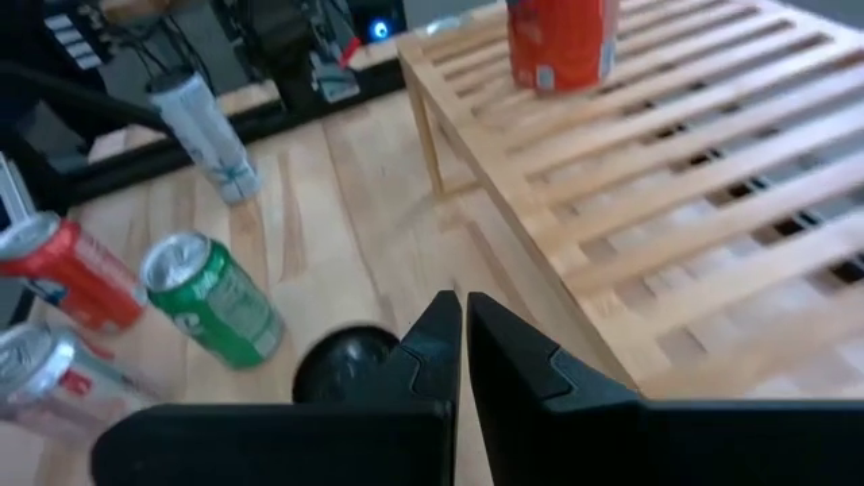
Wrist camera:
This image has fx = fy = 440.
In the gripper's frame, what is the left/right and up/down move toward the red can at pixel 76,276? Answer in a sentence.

The alignment correction needed for the red can at pixel 76,276 in the gripper frame is 32.7 centimetres left and 11.2 centimetres down.

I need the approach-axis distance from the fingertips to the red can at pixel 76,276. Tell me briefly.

Roughly 25.4 centimetres ahead of the tips.

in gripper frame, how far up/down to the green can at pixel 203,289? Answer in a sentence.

For the arm to point straight at the green can at pixel 203,289, its up/down shift in the end effector's frame is 8.8 centimetres down.

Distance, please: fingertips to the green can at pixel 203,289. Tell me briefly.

Around 26.7 centimetres to the green can at pixel 203,289.

